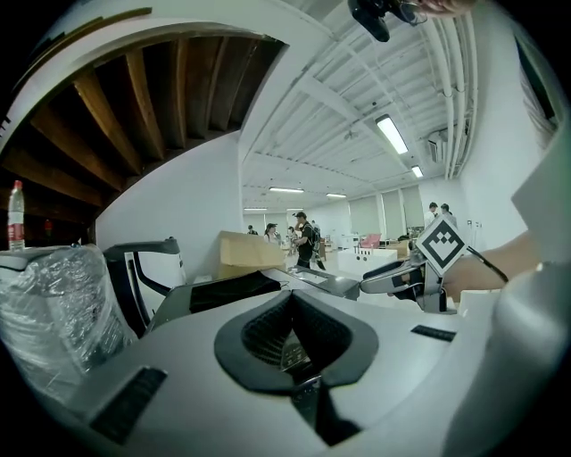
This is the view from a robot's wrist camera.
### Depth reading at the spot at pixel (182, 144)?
1.08 m

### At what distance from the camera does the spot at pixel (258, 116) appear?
1.24 m

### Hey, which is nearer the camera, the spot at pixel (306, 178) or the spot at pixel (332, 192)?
the spot at pixel (306, 178)

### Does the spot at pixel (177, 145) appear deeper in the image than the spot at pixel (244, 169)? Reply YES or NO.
NO

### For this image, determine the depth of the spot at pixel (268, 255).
1.13 m

